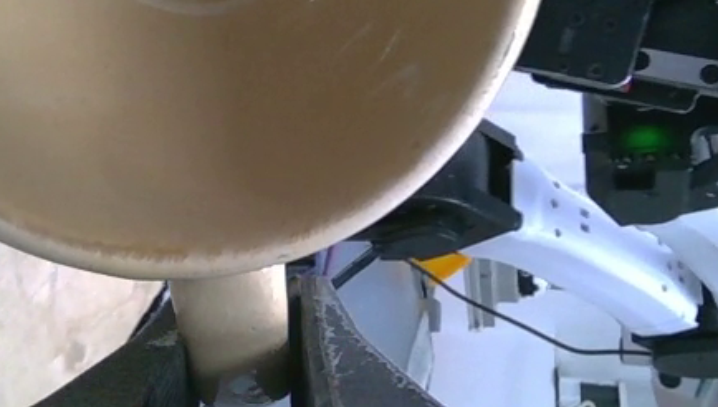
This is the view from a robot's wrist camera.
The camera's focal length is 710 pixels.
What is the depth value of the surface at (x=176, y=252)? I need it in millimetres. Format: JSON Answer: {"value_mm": 92}
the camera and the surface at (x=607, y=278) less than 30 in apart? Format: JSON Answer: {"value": true}
